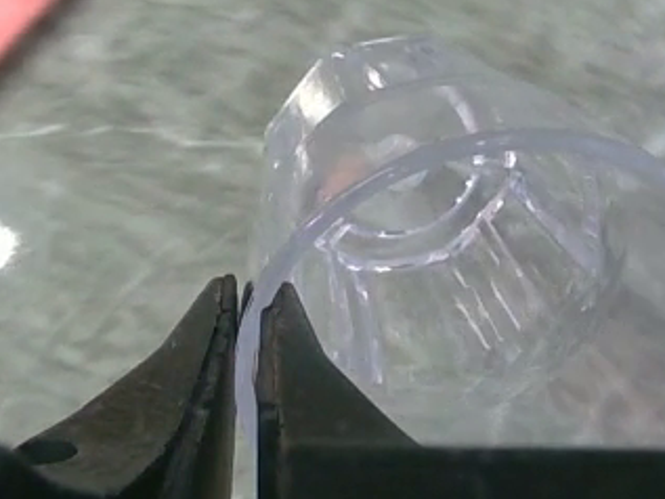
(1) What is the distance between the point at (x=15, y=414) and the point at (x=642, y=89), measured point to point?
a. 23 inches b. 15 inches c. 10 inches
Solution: c
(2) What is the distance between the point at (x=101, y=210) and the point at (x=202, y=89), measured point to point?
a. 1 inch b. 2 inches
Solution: b
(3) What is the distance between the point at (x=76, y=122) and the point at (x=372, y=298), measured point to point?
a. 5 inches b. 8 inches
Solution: a
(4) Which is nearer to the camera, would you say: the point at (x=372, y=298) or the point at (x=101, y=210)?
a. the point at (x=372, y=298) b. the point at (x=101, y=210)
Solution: a
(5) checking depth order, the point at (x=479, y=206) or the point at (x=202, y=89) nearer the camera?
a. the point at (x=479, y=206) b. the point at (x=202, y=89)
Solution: a
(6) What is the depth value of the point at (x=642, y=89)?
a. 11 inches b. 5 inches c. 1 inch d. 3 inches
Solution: a
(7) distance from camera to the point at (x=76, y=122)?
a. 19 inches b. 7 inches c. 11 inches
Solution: c
